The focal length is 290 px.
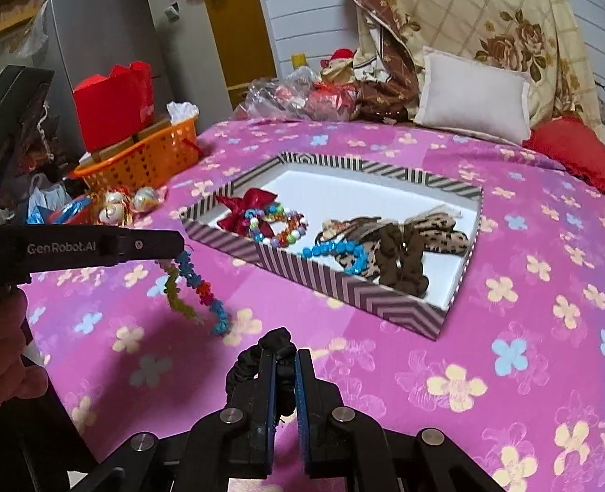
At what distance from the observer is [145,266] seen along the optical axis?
1.098ft

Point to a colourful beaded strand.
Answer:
(202, 288)

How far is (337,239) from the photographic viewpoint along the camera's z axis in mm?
315

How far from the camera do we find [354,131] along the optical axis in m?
0.70

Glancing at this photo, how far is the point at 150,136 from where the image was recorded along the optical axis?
527 mm

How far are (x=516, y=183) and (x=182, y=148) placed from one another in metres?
0.70

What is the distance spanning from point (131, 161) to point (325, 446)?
0.61 metres

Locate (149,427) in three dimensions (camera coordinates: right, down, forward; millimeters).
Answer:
(-114, 134, 161)

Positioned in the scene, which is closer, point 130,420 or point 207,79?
point 130,420

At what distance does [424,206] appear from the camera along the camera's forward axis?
35.3cm

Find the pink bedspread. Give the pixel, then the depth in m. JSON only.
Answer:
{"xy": [486, 398], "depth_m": 0.152}

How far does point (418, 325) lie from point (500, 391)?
85 mm

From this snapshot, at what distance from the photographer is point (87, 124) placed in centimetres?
43.8

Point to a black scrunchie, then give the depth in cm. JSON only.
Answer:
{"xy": [271, 344], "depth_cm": 11.6}

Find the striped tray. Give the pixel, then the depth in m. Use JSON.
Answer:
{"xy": [369, 293], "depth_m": 0.213}

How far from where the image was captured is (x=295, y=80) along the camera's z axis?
1005 millimetres

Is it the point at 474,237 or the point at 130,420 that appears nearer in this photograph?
the point at 130,420

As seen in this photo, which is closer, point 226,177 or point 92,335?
point 92,335

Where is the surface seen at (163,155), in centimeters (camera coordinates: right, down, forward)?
(-30.9, -21.7, 58.2)

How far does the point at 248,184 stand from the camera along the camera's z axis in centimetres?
43.7

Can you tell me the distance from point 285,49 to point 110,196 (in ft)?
3.71
